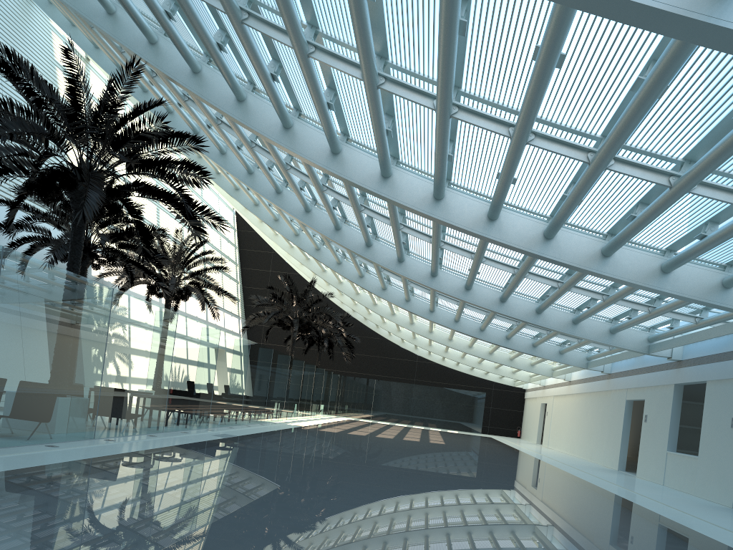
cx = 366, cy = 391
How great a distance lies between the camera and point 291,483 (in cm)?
883

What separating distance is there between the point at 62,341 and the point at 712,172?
359 inches

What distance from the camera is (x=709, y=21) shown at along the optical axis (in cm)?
403

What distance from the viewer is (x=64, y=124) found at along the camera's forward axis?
10.6m

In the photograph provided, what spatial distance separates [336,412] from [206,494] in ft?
107

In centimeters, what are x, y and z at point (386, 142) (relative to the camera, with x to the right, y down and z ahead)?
(29, -363, 913)

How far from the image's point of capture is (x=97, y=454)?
9.29 metres

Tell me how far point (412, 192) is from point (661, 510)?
696 cm

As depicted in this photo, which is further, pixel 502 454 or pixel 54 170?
pixel 502 454

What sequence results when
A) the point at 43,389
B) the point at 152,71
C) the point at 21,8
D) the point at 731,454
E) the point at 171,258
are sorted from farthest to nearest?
1. the point at 171,258
2. the point at 21,8
3. the point at 152,71
4. the point at 731,454
5. the point at 43,389

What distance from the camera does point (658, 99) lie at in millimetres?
6161

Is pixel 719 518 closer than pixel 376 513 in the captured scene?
No

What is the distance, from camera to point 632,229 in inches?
340

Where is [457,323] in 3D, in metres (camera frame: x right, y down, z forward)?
(3.27, -2.43, 22.34)

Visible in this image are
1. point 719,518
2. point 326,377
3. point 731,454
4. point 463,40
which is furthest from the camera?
point 326,377

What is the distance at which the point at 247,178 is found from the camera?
55.6 feet

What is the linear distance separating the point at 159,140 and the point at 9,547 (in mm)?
9151

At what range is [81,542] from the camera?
4578mm

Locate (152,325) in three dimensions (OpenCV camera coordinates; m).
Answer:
(-4.29, -1.32, 12.50)

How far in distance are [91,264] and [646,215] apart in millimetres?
15518

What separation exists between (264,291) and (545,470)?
96.9 ft

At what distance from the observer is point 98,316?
1048cm

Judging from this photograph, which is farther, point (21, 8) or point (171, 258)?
point (171, 258)
